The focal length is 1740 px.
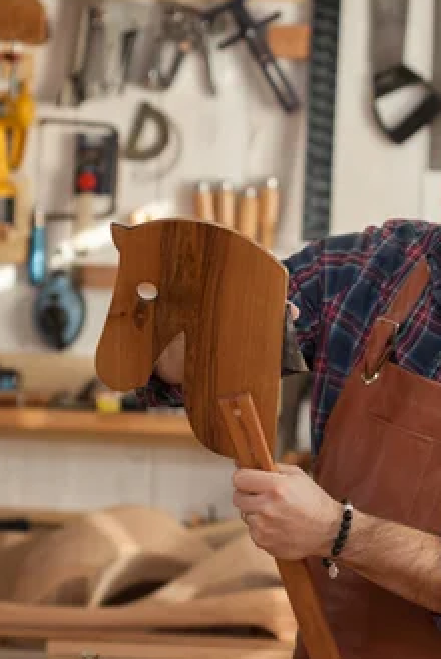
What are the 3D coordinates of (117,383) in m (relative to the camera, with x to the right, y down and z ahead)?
(-0.13, 0.07, 2.14)

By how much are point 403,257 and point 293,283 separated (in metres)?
0.17

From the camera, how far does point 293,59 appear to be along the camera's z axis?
4.35 m

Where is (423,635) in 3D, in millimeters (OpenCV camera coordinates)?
(281, 424, 2390)

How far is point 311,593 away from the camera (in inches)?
84.6

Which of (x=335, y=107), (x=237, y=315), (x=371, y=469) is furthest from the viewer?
(x=335, y=107)

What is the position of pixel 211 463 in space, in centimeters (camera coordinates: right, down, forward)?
(-2, 34, 444)

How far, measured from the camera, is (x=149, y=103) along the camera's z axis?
14.5ft

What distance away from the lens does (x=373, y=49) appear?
4.33 metres

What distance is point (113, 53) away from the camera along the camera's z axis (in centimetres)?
440

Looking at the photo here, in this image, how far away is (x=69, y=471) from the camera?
4502 millimetres

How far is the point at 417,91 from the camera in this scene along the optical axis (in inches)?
170

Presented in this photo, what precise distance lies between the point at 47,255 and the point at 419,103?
1025 millimetres

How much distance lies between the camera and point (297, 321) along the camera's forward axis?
2588mm

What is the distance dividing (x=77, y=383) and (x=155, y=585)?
0.84m

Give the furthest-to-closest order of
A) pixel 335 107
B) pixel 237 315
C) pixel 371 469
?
1. pixel 335 107
2. pixel 371 469
3. pixel 237 315

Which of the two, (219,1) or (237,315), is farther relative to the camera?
(219,1)

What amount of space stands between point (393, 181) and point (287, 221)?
28 centimetres

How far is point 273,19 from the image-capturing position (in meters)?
4.35

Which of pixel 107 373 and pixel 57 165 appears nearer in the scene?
pixel 107 373

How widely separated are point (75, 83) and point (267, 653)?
1.68m

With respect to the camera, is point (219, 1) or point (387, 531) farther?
point (219, 1)

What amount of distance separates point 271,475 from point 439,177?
237 centimetres
